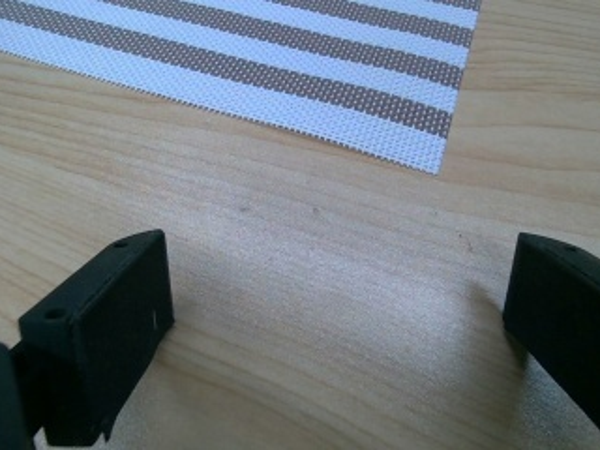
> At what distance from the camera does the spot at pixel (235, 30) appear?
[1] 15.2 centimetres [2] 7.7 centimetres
1
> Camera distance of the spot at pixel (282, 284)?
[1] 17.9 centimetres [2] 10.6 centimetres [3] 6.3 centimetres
2
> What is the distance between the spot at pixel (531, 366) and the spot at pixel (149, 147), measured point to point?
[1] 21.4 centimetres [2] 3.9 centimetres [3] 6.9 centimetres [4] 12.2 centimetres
4
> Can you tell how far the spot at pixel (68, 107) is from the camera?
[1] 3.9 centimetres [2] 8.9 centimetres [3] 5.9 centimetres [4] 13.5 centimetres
4
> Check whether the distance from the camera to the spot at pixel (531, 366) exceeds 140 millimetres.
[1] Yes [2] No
2
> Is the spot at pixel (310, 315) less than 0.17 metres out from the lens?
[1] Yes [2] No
1
